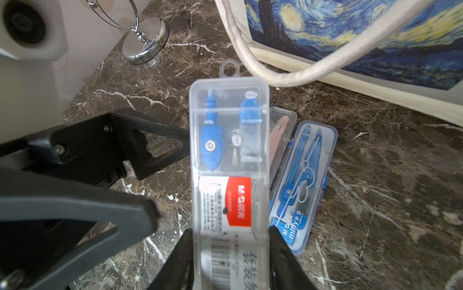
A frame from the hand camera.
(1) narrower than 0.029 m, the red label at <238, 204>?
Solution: yes
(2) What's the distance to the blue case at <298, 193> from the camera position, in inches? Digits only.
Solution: 7.9
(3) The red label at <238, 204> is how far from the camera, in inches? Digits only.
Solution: 3.1
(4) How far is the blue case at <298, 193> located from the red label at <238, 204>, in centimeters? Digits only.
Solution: 14.7
